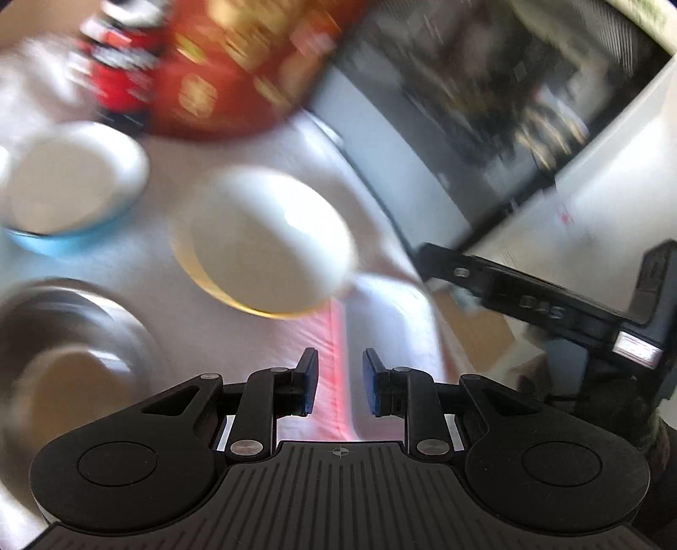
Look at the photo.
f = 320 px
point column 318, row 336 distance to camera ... 30.1 cm
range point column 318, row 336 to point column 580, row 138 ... 31.2 cm
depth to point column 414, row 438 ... 6.3 cm
